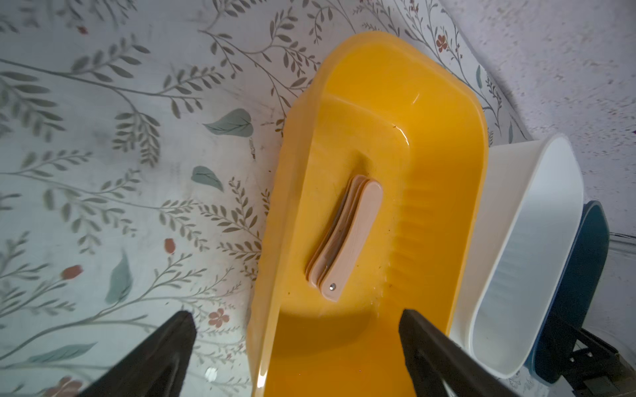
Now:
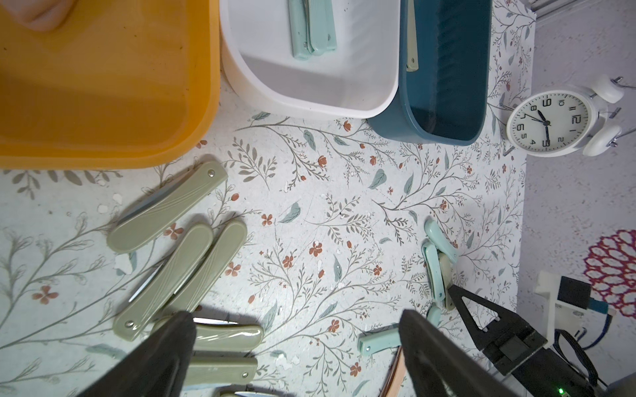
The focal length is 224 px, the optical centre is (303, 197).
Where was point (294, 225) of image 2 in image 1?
out of view
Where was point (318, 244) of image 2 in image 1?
out of view
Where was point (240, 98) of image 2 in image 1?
hidden
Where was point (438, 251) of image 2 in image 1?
out of view
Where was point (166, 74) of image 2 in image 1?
[386, 297]
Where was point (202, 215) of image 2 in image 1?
out of view
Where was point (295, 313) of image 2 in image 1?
out of view
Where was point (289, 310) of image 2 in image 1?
out of view
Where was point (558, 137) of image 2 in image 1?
out of view
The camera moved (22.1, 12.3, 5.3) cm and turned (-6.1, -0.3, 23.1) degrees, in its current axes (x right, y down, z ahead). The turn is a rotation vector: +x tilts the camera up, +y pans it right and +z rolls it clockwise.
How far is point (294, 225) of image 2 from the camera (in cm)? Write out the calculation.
Same point in image 1: out of view, so can't triangulate
Depth by eye ≈ 23.8 cm
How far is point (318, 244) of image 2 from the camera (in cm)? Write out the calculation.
Same point in image 1: out of view, so can't triangulate
Depth by eye ≈ 25.3 cm
